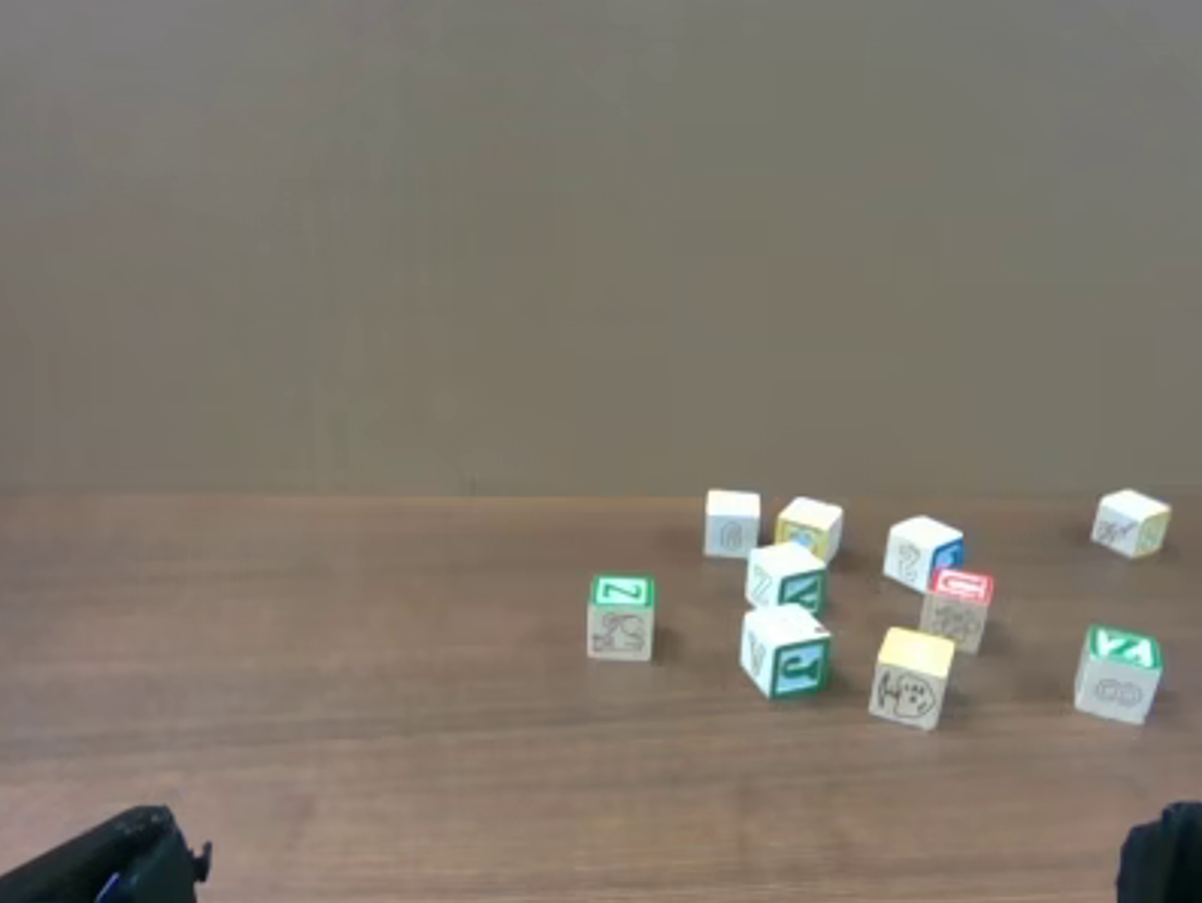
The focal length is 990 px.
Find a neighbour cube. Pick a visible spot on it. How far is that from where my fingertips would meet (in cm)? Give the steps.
Where the fingertips would meet: at (662, 860), depth ≈ 9.5 cm
Neighbour cube: at (1118, 671), depth ≈ 43.8 cm
Forward = object depth - fingertip depth = 43.8 - 9.5 = 34.3 cm
Right of the fingertips ≈ 20.1 cm
Down from the fingertips ≈ 3.7 cm
Total distance = √(forward² + right² + down²) = √(34.3² + 20.1² + 3.7²) = 39.9 cm
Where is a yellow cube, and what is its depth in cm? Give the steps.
Position in the image: (918, 656)
Opposite edges: (900, 722), (921, 634)
Size in pixels = √((921 - 900)² + (722 - 634)²) = 90 px
Real size ≈ 4.0 cm
Depth = focal length × real size / size in pixels = 990 × 4.0 / 90 = 44.0 cm
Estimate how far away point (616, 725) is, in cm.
42.5
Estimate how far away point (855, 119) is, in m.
0.561
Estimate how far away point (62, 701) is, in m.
0.419
